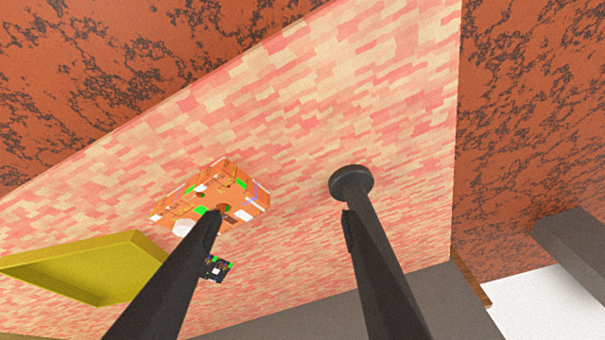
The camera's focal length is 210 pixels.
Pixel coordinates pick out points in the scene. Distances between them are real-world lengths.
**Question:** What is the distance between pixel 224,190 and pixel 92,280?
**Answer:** around 21.1 inches

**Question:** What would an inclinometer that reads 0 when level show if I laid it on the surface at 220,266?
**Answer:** around 42 deg

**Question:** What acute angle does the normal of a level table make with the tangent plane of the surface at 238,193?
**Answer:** around 89 deg

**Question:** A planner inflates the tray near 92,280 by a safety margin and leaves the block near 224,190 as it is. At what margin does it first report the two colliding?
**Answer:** around 4.0 inches

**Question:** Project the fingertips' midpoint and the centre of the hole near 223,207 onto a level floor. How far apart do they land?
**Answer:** around 8.4 inches

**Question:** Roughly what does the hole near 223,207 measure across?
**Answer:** around 1.0 inches

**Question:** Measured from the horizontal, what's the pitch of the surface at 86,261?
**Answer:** around 0 deg

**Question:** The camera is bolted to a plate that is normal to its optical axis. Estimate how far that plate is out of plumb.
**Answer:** around 48 deg

